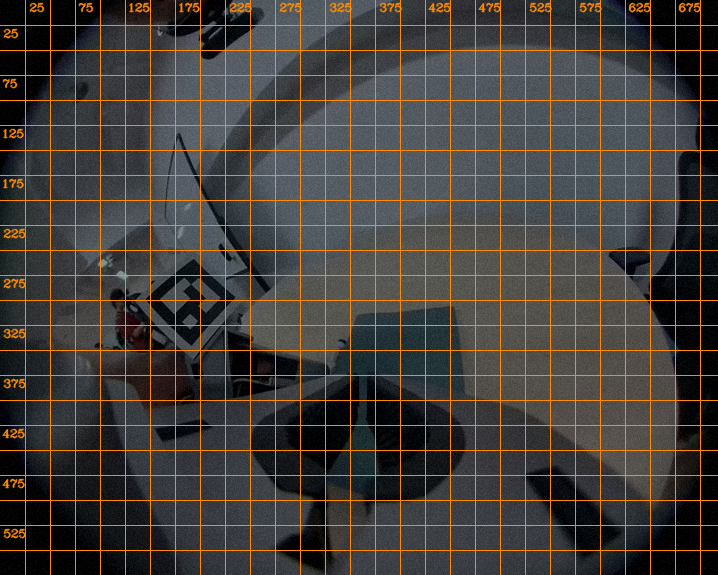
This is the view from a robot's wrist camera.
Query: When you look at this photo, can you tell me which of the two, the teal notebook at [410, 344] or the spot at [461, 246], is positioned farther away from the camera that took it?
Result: the spot at [461, 246]
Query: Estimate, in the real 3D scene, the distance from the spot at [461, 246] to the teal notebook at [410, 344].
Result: about 29.0 cm
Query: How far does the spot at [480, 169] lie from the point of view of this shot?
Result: about 46.4 cm
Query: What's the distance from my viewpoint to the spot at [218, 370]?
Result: about 9.5 cm
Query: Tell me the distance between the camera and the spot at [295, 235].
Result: about 105.4 cm
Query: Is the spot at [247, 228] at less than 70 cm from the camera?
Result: no
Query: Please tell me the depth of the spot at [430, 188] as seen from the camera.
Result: about 59.0 cm
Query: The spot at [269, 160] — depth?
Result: about 77.4 cm
